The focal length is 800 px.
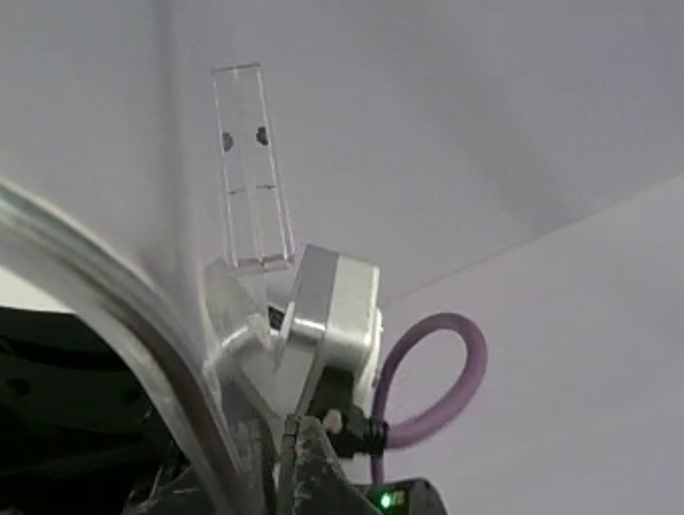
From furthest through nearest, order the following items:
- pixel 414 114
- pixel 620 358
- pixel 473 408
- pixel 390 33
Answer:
1. pixel 473 408
2. pixel 620 358
3. pixel 414 114
4. pixel 390 33

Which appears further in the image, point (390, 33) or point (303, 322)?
point (390, 33)

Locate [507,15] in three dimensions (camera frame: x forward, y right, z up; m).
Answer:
(0.676, 0.134, 0.196)

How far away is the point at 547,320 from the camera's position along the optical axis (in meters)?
0.966

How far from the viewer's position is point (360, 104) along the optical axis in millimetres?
728

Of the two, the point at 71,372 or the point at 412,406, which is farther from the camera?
the point at 412,406

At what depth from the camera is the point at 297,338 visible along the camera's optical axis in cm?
21.1

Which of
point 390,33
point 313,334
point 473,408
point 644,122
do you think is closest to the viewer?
point 313,334

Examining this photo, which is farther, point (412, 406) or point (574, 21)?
point (412, 406)

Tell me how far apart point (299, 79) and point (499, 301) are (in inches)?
17.61

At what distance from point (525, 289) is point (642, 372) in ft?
0.571

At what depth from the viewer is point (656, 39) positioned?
2.436 feet

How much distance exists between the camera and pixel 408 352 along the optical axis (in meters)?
1.036

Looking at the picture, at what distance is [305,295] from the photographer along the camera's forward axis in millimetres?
221

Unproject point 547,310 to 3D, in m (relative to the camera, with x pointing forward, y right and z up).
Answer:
(0.970, 0.249, -0.065)

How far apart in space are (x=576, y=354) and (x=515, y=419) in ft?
0.340

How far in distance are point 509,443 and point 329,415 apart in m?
0.767

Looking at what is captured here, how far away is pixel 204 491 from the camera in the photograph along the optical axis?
9.8cm

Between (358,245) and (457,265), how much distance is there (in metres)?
0.161

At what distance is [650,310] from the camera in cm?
91.0

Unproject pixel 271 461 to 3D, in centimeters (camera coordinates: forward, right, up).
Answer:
(11.2, -1.0, -3.0)

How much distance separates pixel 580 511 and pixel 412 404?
0.247 m

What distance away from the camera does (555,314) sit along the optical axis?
965 mm
